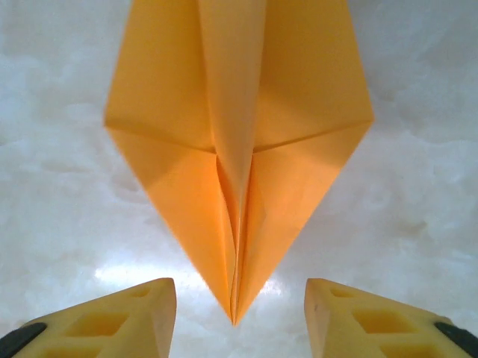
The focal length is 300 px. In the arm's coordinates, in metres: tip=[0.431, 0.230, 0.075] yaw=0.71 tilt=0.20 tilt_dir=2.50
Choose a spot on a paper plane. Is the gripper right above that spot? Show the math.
Paper plane: pixel (239, 148)
Where the gripper would land: (244, 233)
Gap right in the image ~ -0.003 m
Gap up in the image ~ 0.039 m
Image right, in the arm's axes = (cos(yaw), sin(yaw)) = (cos(0.71), sin(0.71)) = (0.758, 0.652)
Image up, in the arm's axes = (-sin(yaw), cos(yaw)) = (-0.652, 0.758)
Move = gap right * image right + gap up * image up = -0.003 * (0.758, 0.652) + 0.039 * (-0.652, 0.758) = (-0.028, 0.028) m
Target = tip + move = (0.431, 0.230) + (-0.028, 0.028) = (0.403, 0.258) m
Distance to move = sqrt((-0.028)**2 + 0.028**2) = 0.040 m
Lined up (within 0.02 m)? 0.040 >= 0.02, so no
